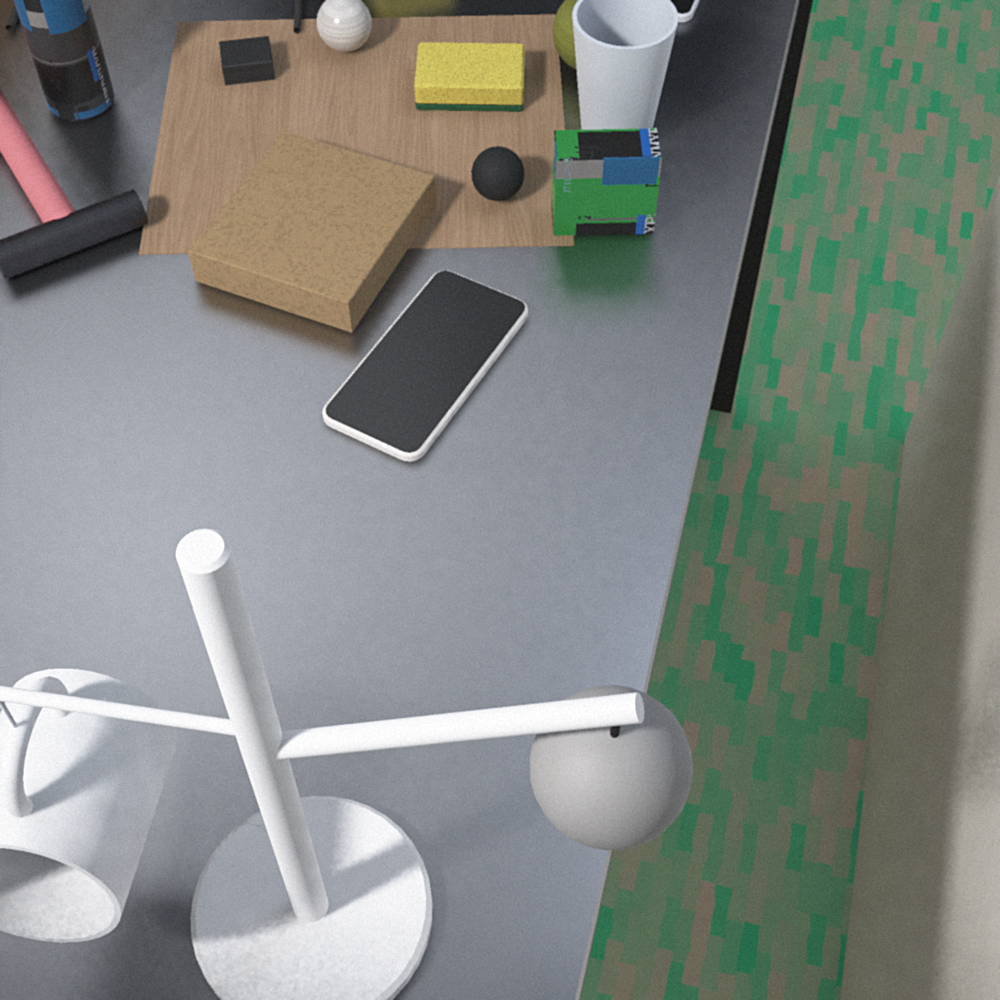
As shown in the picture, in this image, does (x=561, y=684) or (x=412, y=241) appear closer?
(x=561, y=684)

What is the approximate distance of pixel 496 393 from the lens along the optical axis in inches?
38.72

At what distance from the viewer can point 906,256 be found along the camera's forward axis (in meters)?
2.331

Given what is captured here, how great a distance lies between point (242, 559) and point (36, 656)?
13.5 cm

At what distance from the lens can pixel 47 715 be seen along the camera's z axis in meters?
0.667

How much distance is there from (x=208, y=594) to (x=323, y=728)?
0.122 meters

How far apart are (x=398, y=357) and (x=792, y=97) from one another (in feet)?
2.874

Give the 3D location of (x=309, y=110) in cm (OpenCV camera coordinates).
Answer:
(-15.1, -30.9, 115.4)

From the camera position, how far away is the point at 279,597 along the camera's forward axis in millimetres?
889

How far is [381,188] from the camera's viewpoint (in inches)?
41.58

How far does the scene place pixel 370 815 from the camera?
79.1cm

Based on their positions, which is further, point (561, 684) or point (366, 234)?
point (366, 234)

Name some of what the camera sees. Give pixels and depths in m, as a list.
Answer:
- ball (497, 173): 1.061 m
- block (246, 60): 1.161 m

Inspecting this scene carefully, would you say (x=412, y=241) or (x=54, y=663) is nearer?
(x=54, y=663)

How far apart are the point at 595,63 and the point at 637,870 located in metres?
1.024

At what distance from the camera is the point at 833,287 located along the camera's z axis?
2.291m

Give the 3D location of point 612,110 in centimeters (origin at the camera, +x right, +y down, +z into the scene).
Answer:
(8.4, -29.0, 108.1)

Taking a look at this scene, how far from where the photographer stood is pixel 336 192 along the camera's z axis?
41.49 inches
